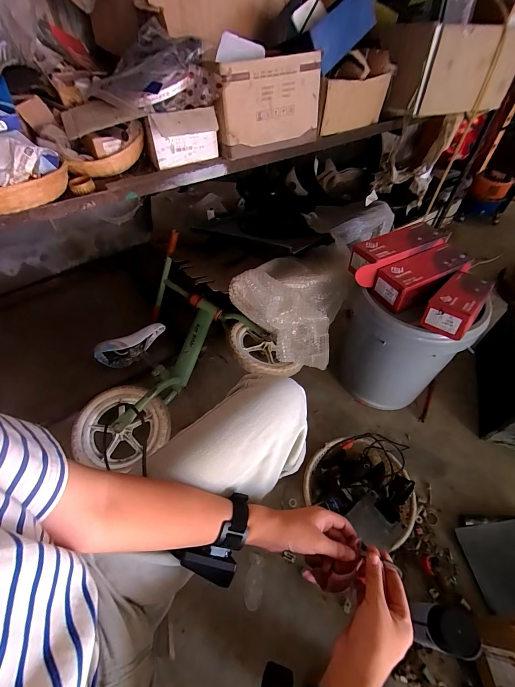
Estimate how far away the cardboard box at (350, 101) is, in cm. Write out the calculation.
Edge pixels: (318, 105), (383, 104)
Real span ≈ 17.0 cm
Apparent span = √((383 − 318)² + (105 − 104)²) = 65 px
Focal length ≈ 300 px
Distance from the camera = focal length × real span ÷ apparent span = 300 × 17.0 ÷ 65 = 78.5 cm
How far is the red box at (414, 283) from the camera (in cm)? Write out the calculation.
Edge pixels: (375, 298), (467, 256)
Real span ≈ 24.4 cm
Apparent span = √((467 − 375)² + (298 − 256)²) = 101 px
Distance from the camera = focal length × real span ÷ apparent span = 300 × 24.4 ÷ 101 = 72.5 cm
